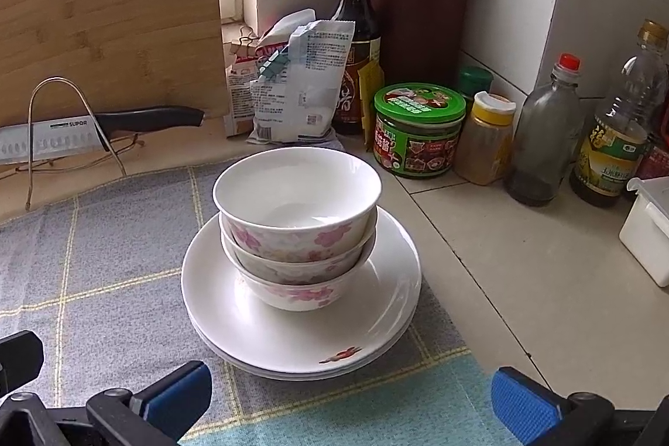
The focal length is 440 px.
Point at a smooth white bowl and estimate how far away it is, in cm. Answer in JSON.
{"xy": [288, 205], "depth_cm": 30.8}
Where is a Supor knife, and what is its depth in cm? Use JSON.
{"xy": [70, 136], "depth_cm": 39.9}
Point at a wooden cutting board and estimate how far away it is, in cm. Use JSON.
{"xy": [119, 11], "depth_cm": 36.7}
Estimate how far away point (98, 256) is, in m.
0.367
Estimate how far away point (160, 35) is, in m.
0.398
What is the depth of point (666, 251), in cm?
35.2
